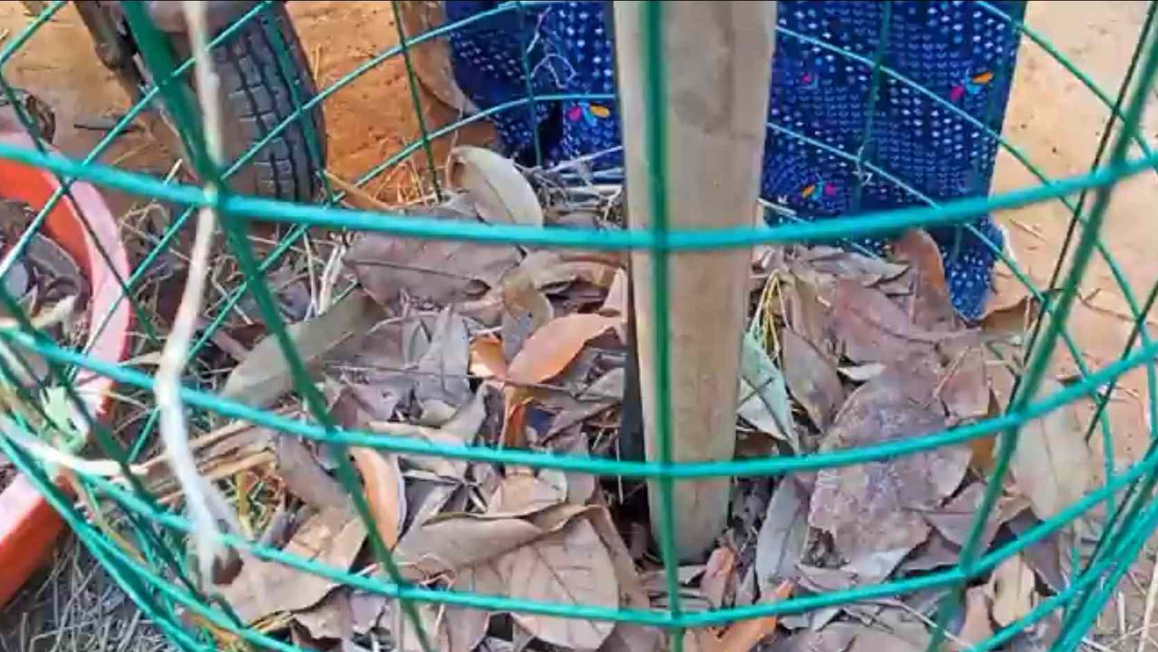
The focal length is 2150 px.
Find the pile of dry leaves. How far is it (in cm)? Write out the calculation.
Pixel: (592, 533)
Endpoints: (162, 471), (1060, 548)
Size in the image = sqrt((1060 - 162)^2 + (548 - 471)^2) = 901 px
Actual size: about 49.6 cm
Depth = focal length * actual size / size in the image = 2150 * 49.6 / 901 = 118.4 cm
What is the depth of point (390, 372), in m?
1.234
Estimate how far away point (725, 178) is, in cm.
95.5
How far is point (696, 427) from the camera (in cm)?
109.9
